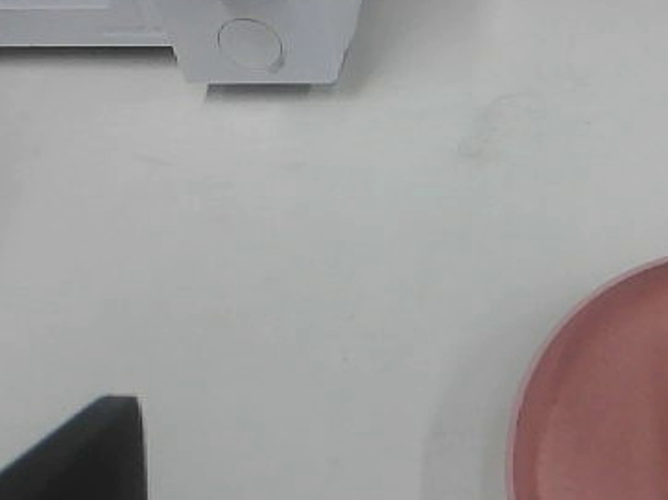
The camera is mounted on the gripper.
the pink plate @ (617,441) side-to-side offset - right by 9 centimetres
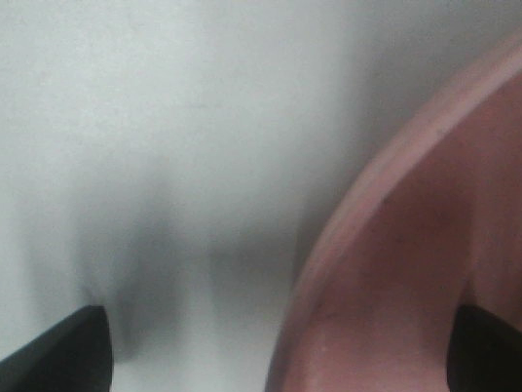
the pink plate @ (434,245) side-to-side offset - right by 4 centimetres
